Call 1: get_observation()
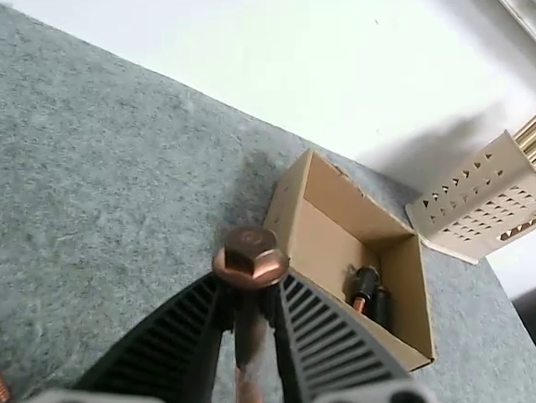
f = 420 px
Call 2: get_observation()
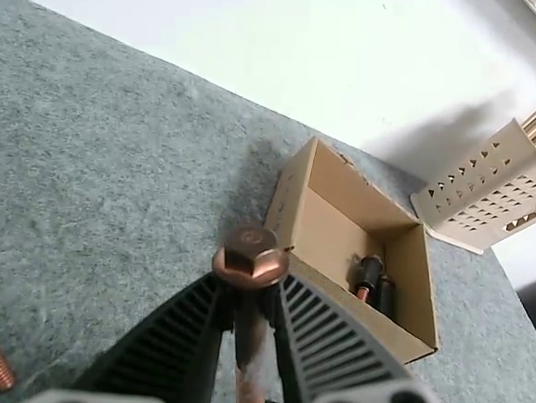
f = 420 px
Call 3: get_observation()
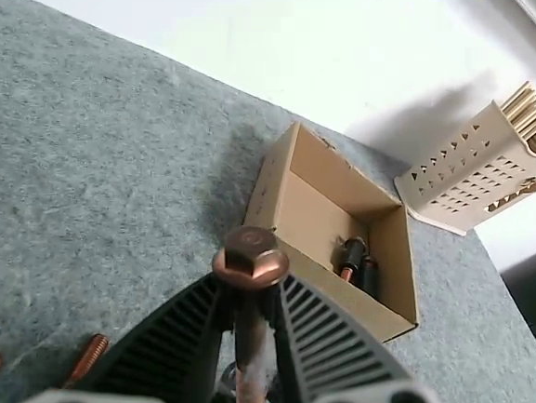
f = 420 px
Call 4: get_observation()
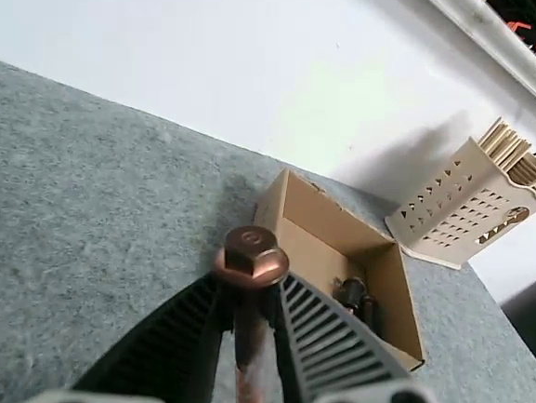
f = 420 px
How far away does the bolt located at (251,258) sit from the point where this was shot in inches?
4.4
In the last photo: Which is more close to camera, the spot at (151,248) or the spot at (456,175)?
spot at (151,248)
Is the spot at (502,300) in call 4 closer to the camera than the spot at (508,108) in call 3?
No
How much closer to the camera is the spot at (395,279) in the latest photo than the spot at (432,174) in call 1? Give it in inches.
8.5
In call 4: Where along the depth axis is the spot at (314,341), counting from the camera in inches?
3.7
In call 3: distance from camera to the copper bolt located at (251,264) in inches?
4.5
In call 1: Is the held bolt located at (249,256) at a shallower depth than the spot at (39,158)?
Yes
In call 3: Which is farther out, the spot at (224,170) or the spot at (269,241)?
spot at (224,170)
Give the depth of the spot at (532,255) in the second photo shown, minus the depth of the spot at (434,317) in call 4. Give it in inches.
17.8
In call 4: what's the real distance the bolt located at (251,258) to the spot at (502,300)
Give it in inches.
47.5
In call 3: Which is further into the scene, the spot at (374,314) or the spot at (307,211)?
spot at (307,211)
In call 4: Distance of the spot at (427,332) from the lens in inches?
18.1
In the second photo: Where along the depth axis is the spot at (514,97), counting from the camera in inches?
21.3
